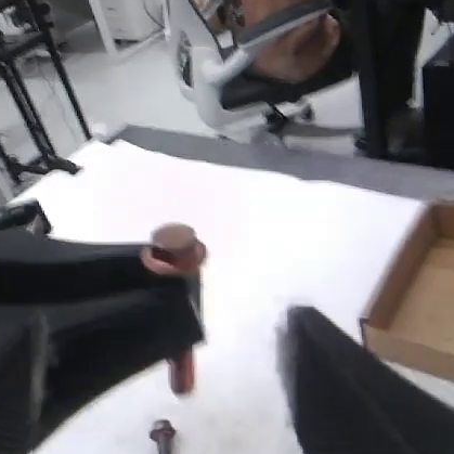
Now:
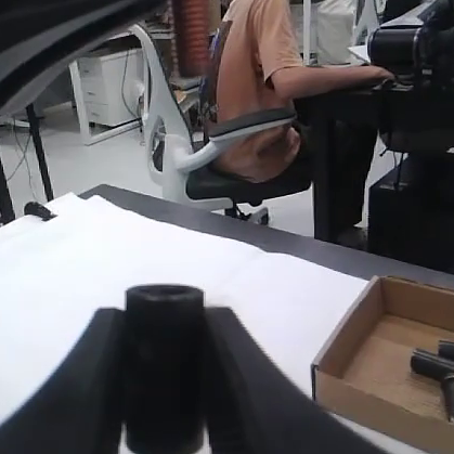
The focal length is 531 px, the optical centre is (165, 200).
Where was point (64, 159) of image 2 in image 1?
[94, 85]
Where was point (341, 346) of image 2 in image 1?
[391, 289]
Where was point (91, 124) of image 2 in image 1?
[117, 41]
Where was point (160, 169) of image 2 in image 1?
[191, 85]
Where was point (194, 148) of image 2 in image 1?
[223, 57]
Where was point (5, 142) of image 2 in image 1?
[31, 77]
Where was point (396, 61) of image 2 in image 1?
out of view
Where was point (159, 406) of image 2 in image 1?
moved
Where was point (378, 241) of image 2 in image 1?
[435, 124]
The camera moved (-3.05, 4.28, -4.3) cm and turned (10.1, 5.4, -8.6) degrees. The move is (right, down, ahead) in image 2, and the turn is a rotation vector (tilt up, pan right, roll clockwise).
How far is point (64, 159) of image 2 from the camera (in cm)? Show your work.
In image 1: (94, 85)
Lens distortion: small
With the camera's turn undone = (94, 85) rotated by (-10.1, -5.4, 8.6) degrees = (56, 166)
Shift in x = 56 - 64 = -8 px, too small to triangulate
Depth ≈ 339.5 cm
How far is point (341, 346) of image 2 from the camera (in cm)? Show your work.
In image 1: (391, 289)
Lens distortion: small
With the camera's turn undone = (391, 289) rotated by (-10.1, -5.4, 8.6) degrees = (321, 414)
Shift in y = 414 - 346 = 68 px
Pixels from centre = 414 - 200 = 214 px
Depth = (focal length × move down - pixels from centre × move ahead) / shift = (531 × 4.28 - 214 × (-4.3)) / 68 = (2272.68 - (-920.2)) / 68 = 3192.88 / 68 = 47.0 cm
